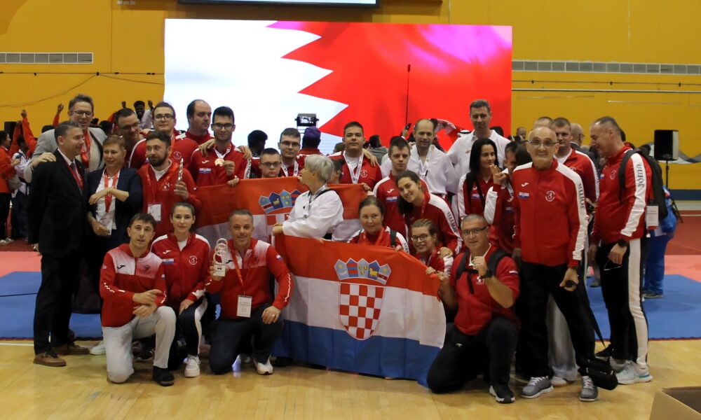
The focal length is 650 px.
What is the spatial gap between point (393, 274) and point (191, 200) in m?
1.93

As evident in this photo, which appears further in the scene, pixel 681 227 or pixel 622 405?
pixel 681 227

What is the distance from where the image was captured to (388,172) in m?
6.45

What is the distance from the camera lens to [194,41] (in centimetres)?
1575

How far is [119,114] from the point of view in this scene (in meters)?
6.24

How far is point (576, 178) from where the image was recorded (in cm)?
468

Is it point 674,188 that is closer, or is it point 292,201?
point 292,201

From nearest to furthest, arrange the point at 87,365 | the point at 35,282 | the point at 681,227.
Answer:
the point at 87,365 → the point at 35,282 → the point at 681,227

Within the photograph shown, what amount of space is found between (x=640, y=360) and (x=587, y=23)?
1430 cm

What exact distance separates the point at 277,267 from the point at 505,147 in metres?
2.45

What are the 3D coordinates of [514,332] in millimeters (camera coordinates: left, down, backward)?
(-1197, 899, -4750)

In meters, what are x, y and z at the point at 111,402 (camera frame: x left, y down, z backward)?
(1.69, 1.36, -4.58)

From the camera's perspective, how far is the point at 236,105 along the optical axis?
15711 mm

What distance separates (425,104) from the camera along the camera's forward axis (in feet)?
52.6

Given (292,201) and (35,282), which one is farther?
(35,282)

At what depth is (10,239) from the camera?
12539mm

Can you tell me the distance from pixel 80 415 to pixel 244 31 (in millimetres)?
12826

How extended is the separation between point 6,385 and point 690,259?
1018 cm

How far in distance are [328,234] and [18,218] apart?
9.51m

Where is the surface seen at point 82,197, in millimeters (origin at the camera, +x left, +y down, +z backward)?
(2324, -106, -5633)

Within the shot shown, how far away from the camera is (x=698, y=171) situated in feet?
60.6

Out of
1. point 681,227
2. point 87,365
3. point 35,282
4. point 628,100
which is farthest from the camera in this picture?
point 628,100

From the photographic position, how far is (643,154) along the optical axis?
5.29m
